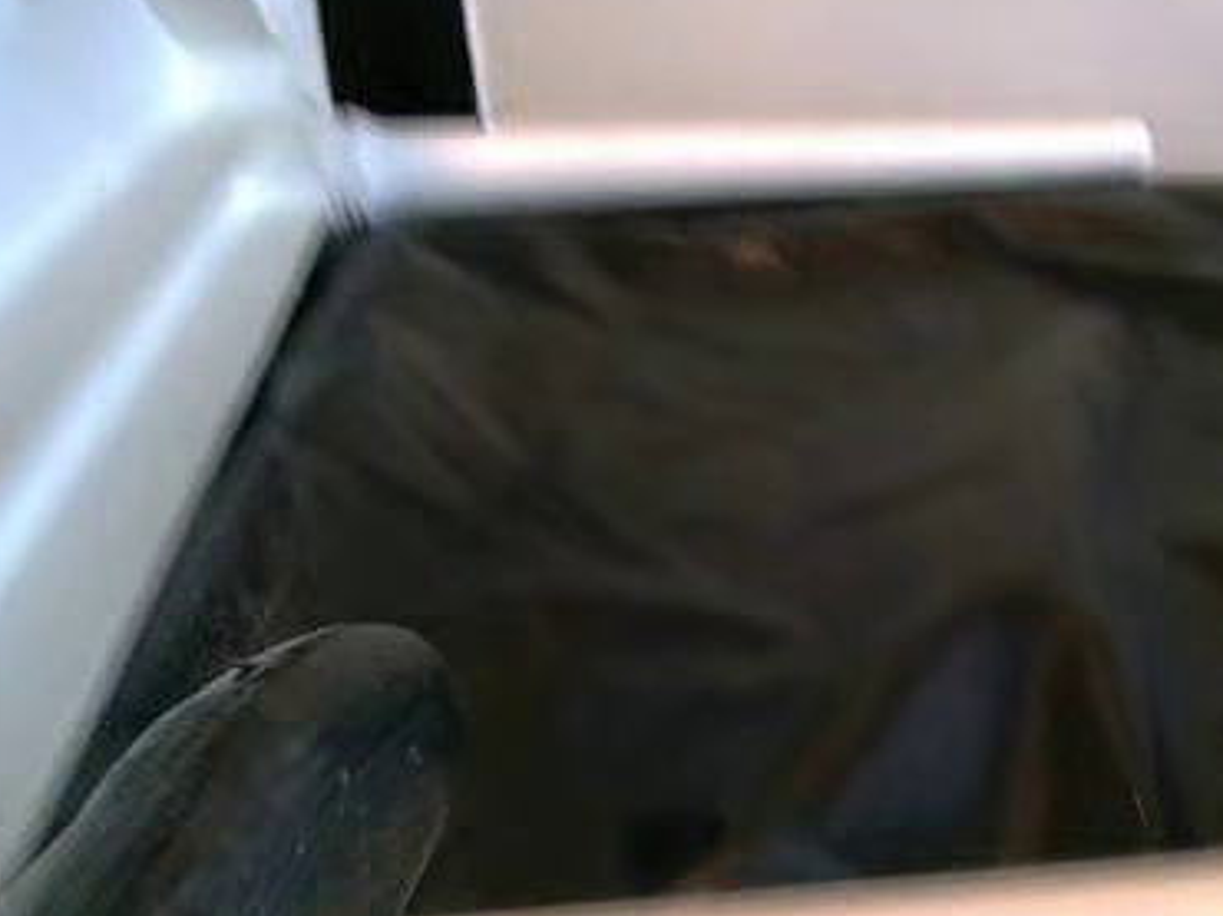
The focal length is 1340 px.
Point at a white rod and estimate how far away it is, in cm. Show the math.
Location: (404, 166)
Edge pixels: (345, 166), (1144, 173)
Span in the image = sqrt((1144 - 345)**2 + (173 - 166)**2) = 799 px
Real span ~ 34.4 cm
Distance from the camera = focal length * real span / span in the image = 1340 * 34.4 / 799 = 57.7 cm
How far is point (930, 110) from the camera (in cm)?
62.3
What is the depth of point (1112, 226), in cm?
54.2
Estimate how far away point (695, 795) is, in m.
0.250
